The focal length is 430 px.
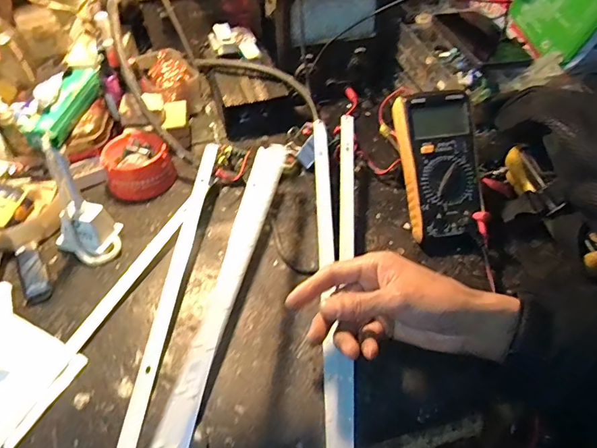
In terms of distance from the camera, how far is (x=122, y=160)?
55.4 cm

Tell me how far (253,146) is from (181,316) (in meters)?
0.303

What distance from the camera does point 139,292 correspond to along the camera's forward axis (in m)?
0.451

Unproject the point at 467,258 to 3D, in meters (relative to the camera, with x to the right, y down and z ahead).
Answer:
(0.189, 0.039, 0.487)

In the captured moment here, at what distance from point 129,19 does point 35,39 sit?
0.151 meters

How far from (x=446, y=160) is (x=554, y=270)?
167 millimetres

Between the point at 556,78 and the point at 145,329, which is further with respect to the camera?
the point at 556,78

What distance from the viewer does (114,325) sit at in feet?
1.398

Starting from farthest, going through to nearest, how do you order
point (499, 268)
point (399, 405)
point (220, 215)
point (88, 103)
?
point (88, 103)
point (220, 215)
point (499, 268)
point (399, 405)

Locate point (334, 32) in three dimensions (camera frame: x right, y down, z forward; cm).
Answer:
(5.3, -28.5, 64.8)

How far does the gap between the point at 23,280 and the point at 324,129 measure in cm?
39.1

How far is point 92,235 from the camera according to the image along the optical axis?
0.477 metres

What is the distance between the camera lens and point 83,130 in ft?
1.862

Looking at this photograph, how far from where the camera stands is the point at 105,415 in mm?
366

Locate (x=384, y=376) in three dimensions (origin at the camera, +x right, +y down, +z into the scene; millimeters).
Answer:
(77, 137, 391)

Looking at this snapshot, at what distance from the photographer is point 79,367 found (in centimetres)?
39.4

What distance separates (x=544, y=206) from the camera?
48.6cm

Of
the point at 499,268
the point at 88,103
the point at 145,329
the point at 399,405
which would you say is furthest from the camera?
the point at 88,103

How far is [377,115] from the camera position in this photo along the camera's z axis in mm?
677

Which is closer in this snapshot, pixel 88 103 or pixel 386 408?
pixel 386 408

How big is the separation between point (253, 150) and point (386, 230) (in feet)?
0.803

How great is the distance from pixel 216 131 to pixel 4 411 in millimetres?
419

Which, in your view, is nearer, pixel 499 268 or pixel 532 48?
pixel 499 268
